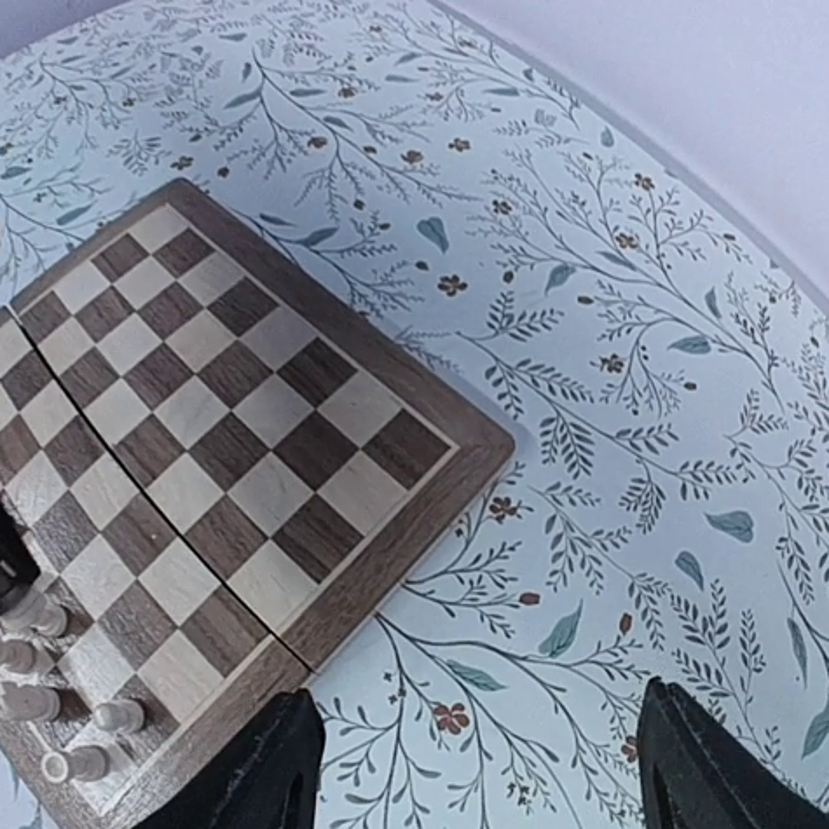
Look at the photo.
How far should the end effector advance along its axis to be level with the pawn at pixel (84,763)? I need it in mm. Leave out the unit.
40

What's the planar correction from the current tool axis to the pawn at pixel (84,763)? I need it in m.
left by 0.159, down by 0.119

